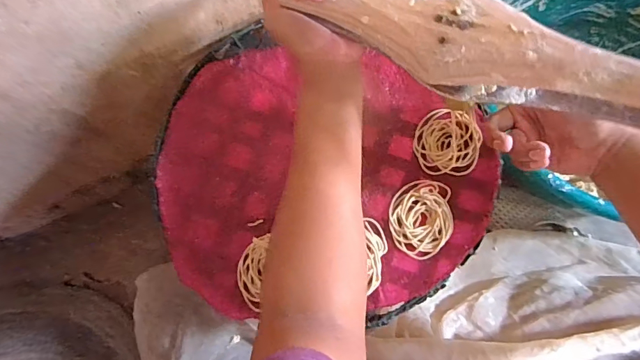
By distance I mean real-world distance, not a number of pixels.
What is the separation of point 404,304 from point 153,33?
1.282 feet

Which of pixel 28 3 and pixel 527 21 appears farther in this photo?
pixel 28 3

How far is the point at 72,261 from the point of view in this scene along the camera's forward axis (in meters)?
0.74

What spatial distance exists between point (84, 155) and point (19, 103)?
14.9 centimetres

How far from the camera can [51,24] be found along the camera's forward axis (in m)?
0.41

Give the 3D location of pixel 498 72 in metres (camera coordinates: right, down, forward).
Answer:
(0.119, -0.071, 0.284)

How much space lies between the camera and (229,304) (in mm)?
413

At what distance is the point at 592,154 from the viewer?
0.36 m

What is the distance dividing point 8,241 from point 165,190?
1.541 ft

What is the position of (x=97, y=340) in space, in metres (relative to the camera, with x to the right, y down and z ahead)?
(-0.358, 0.259, 0.686)

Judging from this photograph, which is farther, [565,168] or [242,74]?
[242,74]

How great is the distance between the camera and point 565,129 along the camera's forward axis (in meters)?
0.37

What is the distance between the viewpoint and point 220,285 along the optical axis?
0.42 m

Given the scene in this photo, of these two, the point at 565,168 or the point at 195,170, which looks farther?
the point at 195,170

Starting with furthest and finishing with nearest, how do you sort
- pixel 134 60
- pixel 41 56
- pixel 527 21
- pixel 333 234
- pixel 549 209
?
pixel 549 209
pixel 134 60
pixel 41 56
pixel 333 234
pixel 527 21

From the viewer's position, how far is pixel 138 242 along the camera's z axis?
2.386 feet

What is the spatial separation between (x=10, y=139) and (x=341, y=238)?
45.3cm

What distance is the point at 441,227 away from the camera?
1.395 feet

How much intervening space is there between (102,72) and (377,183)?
0.34m

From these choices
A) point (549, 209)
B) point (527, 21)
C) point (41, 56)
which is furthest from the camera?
point (549, 209)

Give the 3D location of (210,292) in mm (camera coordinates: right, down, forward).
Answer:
(-107, 110, 416)

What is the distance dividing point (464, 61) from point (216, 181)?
0.28 meters

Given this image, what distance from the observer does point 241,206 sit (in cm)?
45.2
